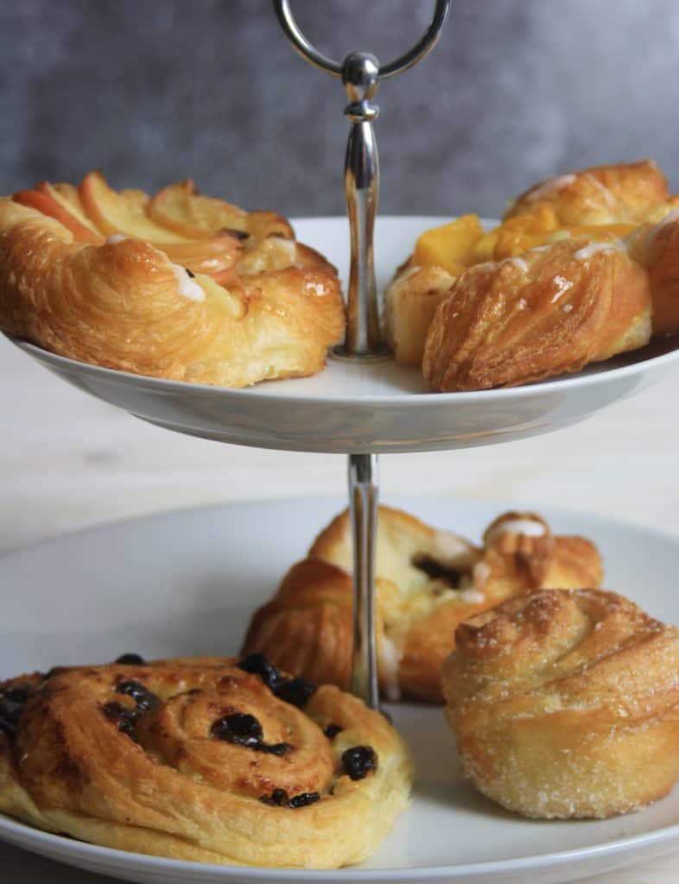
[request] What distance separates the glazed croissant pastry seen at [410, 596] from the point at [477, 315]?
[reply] 144 mm
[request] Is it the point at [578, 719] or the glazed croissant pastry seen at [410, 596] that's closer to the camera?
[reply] The point at [578, 719]
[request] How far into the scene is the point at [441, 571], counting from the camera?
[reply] 618 mm
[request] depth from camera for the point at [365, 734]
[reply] 530 mm
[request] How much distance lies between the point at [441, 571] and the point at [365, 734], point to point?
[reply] 98 mm
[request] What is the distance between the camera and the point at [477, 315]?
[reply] 484 mm
